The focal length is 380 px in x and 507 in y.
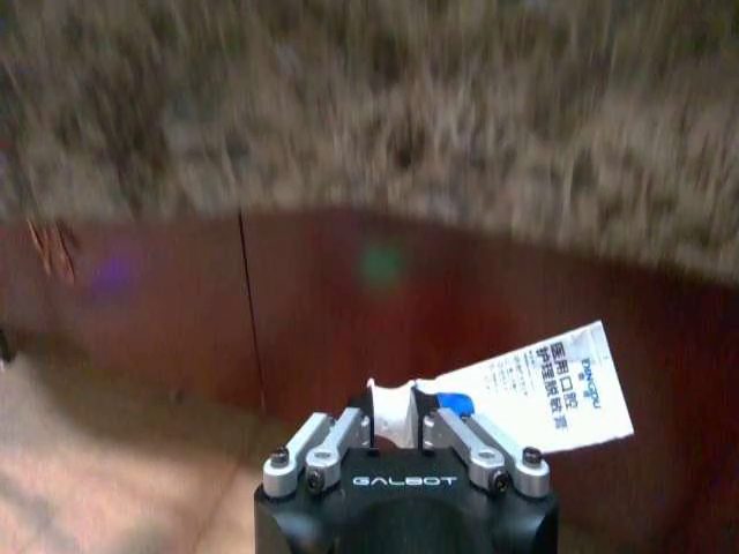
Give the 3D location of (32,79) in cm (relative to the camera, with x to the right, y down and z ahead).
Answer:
(-29.1, -13.3, 32.2)

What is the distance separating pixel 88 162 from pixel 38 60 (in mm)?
70

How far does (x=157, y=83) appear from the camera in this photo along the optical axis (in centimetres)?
34.5

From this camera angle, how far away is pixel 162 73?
34.2 centimetres

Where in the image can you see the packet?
(542, 392)

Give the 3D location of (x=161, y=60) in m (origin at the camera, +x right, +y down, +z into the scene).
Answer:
(-0.191, -0.152, 0.337)

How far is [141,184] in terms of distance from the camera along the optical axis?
38.8 cm

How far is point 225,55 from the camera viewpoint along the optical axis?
1.139ft

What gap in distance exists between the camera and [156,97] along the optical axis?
351mm

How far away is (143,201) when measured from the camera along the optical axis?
39.7 centimetres

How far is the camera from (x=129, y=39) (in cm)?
32.3

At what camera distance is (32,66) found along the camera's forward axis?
31.7 centimetres

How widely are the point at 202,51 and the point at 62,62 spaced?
0.113 meters

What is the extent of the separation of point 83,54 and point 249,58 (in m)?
0.136

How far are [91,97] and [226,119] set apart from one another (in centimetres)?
11.4
